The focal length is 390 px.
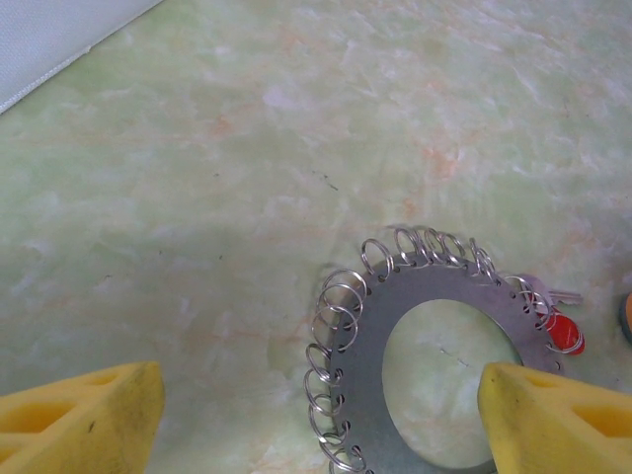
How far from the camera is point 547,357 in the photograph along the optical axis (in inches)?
8.88

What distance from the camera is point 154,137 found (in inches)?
8.22

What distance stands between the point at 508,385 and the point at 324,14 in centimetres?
29.1

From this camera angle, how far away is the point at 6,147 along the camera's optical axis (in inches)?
7.22

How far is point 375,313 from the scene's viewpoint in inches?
8.02

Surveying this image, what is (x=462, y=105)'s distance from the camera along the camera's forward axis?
297 mm

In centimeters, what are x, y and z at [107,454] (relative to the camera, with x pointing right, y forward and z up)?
(-3.9, 7.2, -4.1)

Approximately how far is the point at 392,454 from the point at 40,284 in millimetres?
175

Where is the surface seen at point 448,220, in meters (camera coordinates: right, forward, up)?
(0.085, 0.247, 0.010)

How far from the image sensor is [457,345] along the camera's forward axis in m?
0.214

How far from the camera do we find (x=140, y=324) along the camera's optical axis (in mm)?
171

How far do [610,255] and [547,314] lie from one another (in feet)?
0.303

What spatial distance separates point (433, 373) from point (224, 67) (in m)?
0.218

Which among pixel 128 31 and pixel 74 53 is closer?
pixel 74 53

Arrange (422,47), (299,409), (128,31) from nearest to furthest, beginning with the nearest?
1. (299,409)
2. (128,31)
3. (422,47)

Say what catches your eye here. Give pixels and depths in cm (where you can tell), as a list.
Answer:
- keyring (434, 291)
- red-tagged key (562, 333): 23.1 cm

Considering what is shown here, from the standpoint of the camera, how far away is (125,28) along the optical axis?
9.08 inches

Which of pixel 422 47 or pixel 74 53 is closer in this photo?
pixel 74 53
